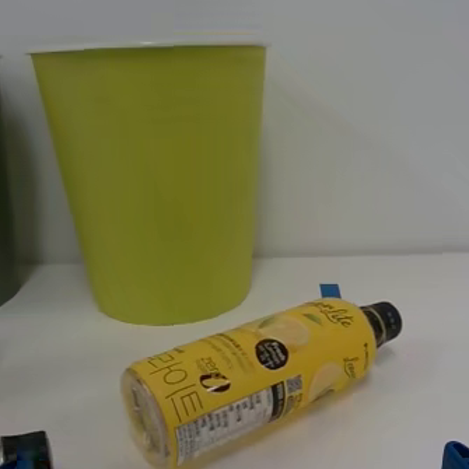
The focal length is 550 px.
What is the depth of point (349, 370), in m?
0.360
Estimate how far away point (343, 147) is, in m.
0.595
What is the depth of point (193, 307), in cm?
49.2
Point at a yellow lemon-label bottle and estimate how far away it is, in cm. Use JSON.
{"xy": [178, 408], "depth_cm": 29.0}
